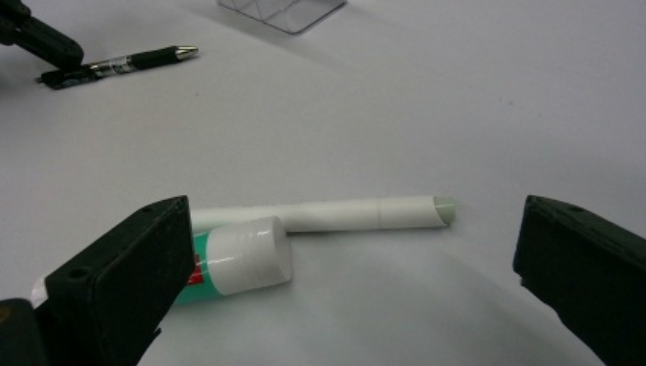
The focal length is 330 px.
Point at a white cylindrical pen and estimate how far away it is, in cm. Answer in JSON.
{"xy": [421, 211], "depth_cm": 13.4}
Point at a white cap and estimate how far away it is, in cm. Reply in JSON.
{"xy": [247, 246], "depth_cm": 11.8}
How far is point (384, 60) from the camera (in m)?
0.208
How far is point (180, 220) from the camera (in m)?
0.083
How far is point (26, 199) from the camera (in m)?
0.198
